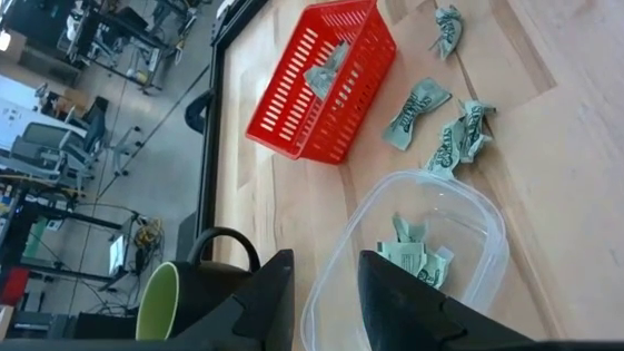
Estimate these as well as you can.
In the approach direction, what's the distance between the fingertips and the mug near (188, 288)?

157 mm

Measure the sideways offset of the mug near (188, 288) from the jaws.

98 mm to the left

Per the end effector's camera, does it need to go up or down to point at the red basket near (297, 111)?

Up

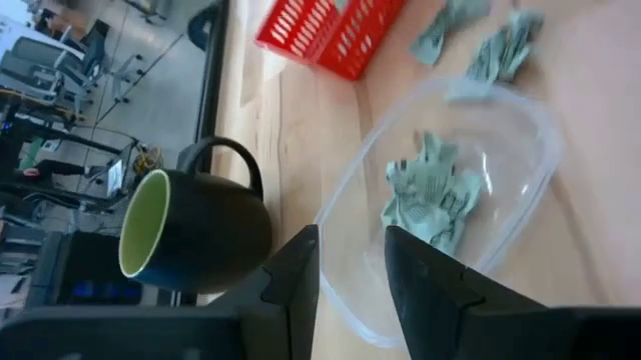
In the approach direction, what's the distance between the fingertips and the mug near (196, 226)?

114 mm

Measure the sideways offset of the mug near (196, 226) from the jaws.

103 mm to the left

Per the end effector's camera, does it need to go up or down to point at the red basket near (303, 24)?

Up

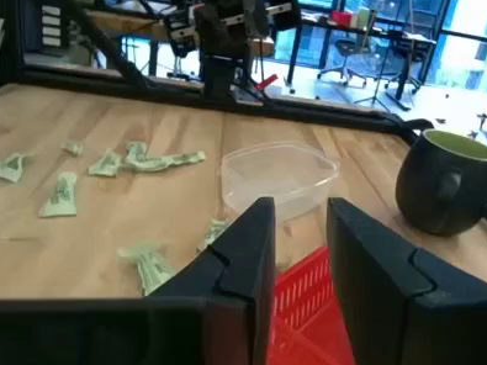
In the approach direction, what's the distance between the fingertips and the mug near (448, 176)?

273 mm

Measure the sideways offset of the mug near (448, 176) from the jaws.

167 mm to the right

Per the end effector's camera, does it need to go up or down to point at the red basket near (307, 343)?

Down

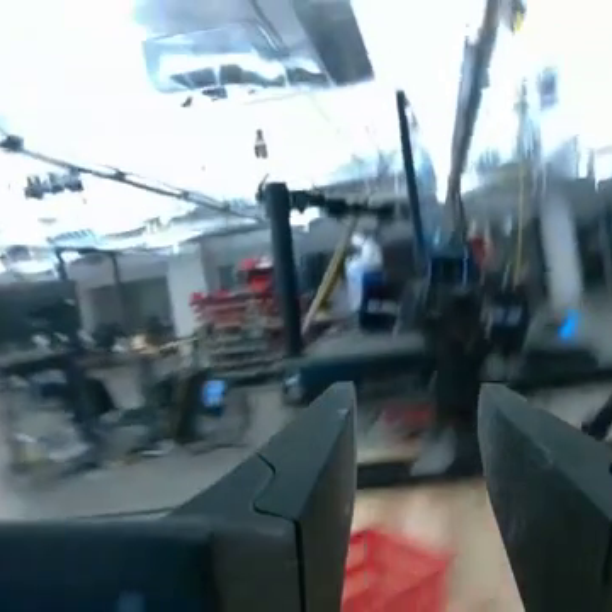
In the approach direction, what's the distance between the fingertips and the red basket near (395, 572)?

241 mm

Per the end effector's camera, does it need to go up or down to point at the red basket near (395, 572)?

Down

